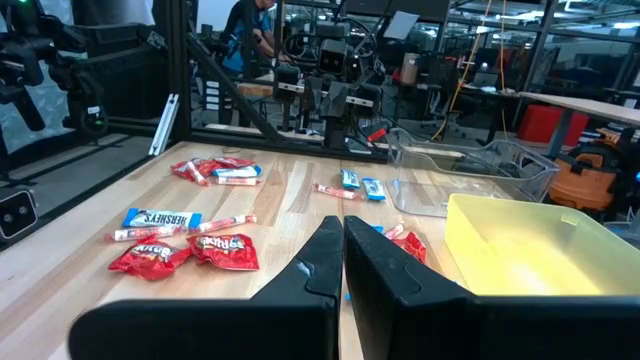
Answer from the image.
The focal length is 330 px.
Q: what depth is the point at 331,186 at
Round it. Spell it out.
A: sixty-one centimetres
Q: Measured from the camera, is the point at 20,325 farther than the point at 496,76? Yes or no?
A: no
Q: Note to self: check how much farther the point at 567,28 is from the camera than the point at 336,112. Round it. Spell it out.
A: three hundred fifty-six centimetres
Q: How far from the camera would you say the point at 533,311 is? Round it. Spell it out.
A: four centimetres
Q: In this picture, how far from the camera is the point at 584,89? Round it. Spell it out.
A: four hundred twenty centimetres
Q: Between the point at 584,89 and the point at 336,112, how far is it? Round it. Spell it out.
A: five hundred eleven centimetres
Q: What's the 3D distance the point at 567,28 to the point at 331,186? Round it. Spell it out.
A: five hundred twelve centimetres
